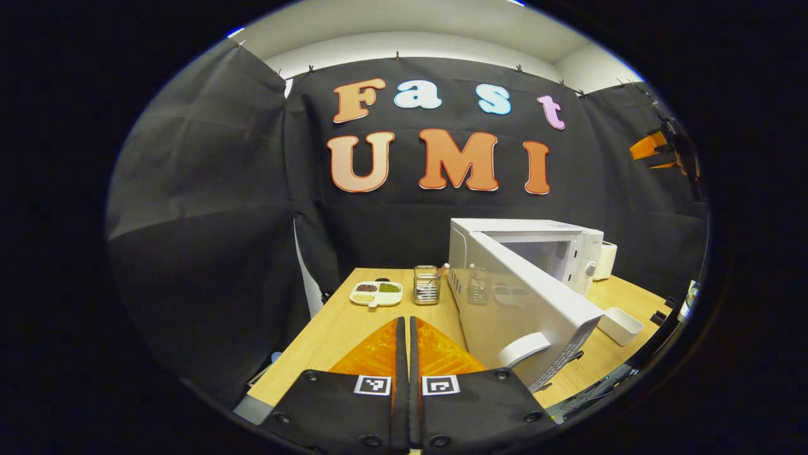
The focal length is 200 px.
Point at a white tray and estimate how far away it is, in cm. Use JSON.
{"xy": [386, 299], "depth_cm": 57.5}
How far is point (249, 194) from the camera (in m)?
0.642
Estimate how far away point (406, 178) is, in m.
0.860
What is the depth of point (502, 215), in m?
0.863
